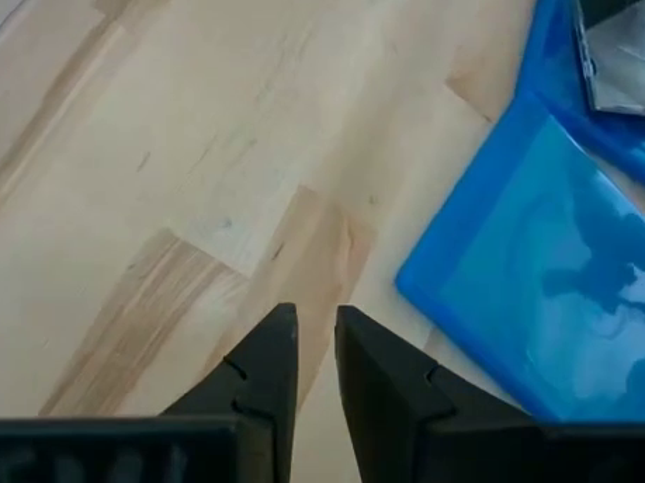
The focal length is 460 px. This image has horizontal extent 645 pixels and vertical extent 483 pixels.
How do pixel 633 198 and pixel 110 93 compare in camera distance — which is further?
pixel 633 198

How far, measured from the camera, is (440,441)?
56 millimetres

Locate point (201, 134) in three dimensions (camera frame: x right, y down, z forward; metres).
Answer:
(-0.052, -0.046, 0.190)

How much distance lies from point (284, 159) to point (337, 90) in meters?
0.048

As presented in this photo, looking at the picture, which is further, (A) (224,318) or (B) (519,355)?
(B) (519,355)

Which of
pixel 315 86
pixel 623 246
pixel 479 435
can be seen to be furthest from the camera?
pixel 623 246

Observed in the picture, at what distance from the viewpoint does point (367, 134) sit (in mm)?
229

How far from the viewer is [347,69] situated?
23.0 cm

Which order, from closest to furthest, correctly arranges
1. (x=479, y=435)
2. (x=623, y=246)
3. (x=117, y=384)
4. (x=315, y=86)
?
(x=479, y=435), (x=117, y=384), (x=315, y=86), (x=623, y=246)

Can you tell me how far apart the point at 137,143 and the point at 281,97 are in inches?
2.77

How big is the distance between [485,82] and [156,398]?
0.240 meters

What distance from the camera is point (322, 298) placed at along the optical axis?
0.204 metres

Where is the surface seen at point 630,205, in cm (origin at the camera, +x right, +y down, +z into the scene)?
(18.4, -2.1, 29.1)

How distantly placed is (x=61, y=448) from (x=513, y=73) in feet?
0.999

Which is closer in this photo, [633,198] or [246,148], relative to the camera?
[246,148]

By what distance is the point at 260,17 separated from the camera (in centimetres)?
21.3

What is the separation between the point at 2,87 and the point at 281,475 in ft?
0.559

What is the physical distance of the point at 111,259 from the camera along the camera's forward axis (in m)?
0.166

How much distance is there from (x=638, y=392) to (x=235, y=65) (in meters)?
0.276

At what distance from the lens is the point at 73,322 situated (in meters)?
0.156

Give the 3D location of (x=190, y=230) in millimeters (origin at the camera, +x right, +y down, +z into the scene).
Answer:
(-54, -4, 181)

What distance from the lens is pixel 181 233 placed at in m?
0.180

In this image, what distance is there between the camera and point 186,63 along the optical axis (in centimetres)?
19.2
